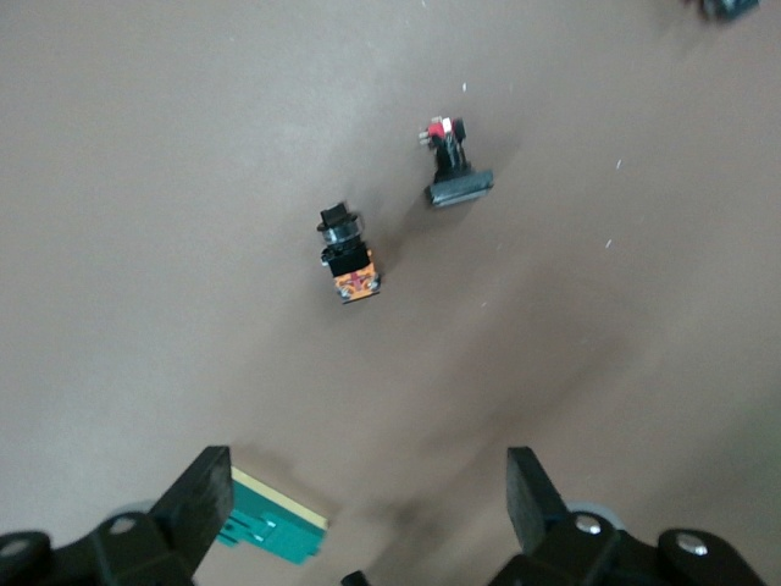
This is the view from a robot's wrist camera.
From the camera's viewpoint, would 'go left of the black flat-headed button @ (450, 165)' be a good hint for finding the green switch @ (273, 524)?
yes
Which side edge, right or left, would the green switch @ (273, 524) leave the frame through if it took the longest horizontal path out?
right
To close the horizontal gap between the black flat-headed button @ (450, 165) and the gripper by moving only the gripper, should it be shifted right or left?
right
